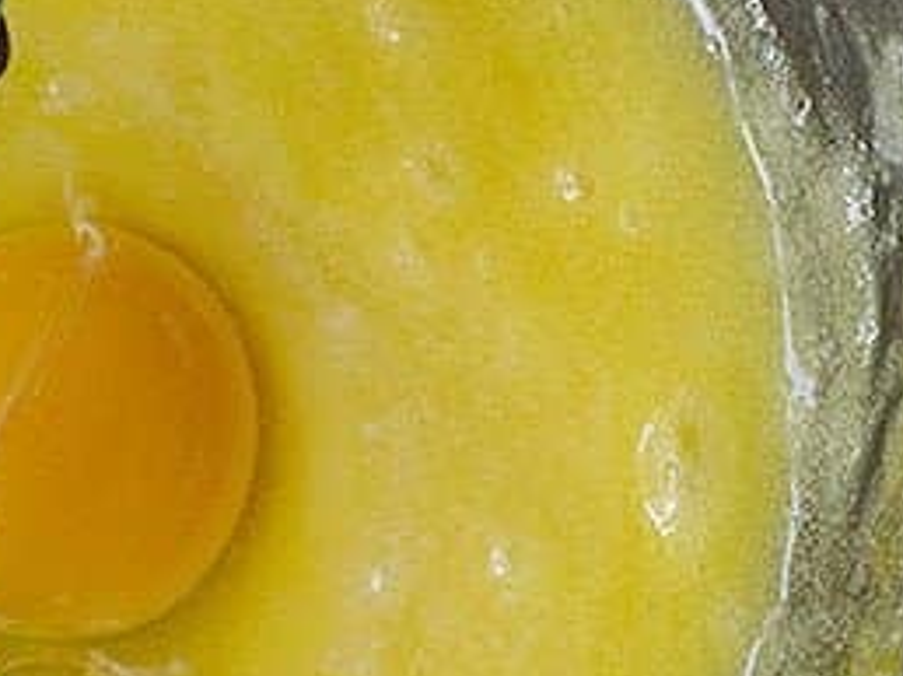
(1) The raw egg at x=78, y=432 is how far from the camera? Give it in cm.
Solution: About 61.1 cm from the camera.
